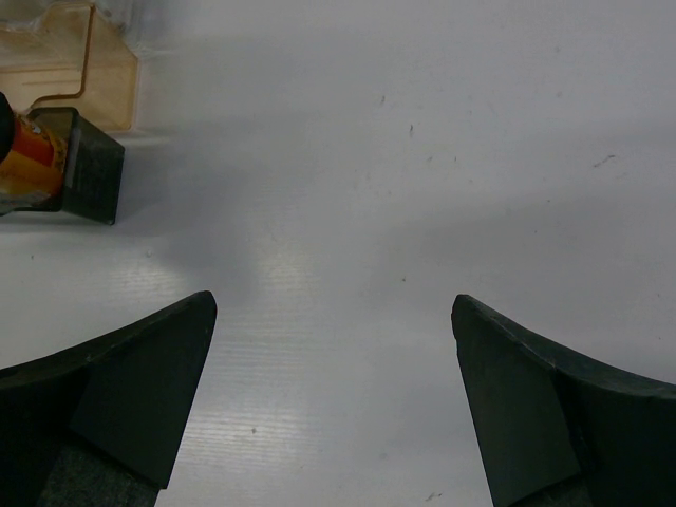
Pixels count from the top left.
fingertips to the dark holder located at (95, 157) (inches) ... 10.9
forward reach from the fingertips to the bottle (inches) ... 5.6
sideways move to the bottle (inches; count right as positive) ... -8.1
